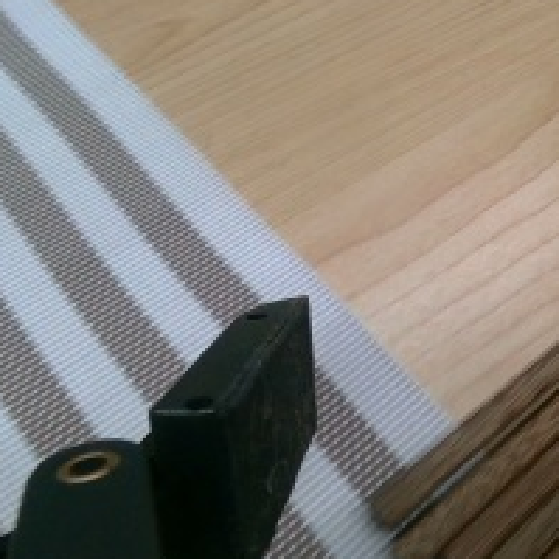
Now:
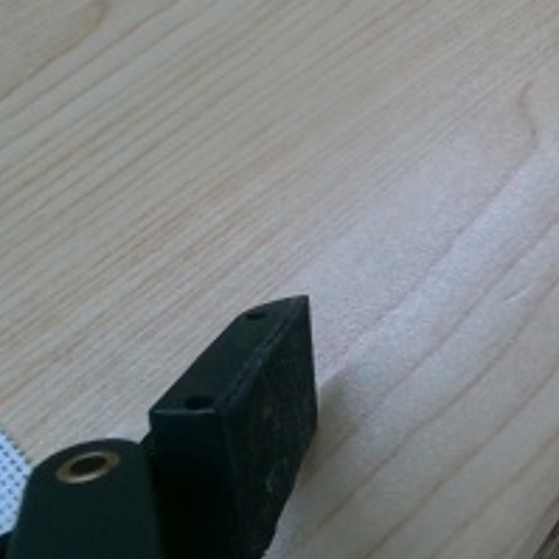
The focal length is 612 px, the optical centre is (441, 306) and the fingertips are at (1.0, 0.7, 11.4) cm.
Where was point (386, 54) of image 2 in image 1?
[490, 23]
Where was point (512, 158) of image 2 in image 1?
out of view
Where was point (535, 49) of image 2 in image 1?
out of view
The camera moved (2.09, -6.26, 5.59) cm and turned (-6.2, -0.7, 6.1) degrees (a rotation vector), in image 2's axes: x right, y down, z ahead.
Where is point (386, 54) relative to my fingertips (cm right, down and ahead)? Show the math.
Match in image 1: (490, 23)
Lens distortion: small
Corrected for the turn = (490, 23) rotated by (6.2, 0.7, -6.1) degrees = (465, -66)
Disparity in y = -66 − 54 = -120 px
Pixels from centre = -66 − 306 = -372 px
Depth = (focal length × move down − pixels from centre × move ahead) / disparity = (612 × (-6.26) − (-372) × 5.59) / (-120) = (-3831.12 − (-2079.48)) / (-120) = -1751.64 / (-120) = 14.6 cm
Right of the camera = (x − centre x) × depth / focal length = (386 − 441) × 14.6 / 612 = -1.3 cm
Down from the camera = (y − centre y) × depth / focal length = (54 − 306) × 14.6 / 612 = -6.0 cm
From the fingertips = (right, down, depth) − fingertips = (-1.3, -6.0, 14.6) − (1.0, 0.7, 11.4) = (-2.3, -6.7, 3.2) cm
Between the fingers? no
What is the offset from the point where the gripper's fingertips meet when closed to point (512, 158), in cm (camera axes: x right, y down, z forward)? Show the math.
Match in image 1: out of view, so can't triangulate
Depth ≈ 13.1 cm
Right of the camera = (x − centre x) × depth / focal length = (512 − 441) × 13.1 / 612 = 1.5 cm
Down from the camera = (y − centre y) × depth / focal length = (158 − 306) × 13.1 / 612 = -3.2 cm
From the fingertips = (right, down, depth) − fingertips = (1.5, -3.2, 13.1) − (1.0, 0.7, 11.4) = (0.5, -3.9, 1.7) cm
Between the fingers? no
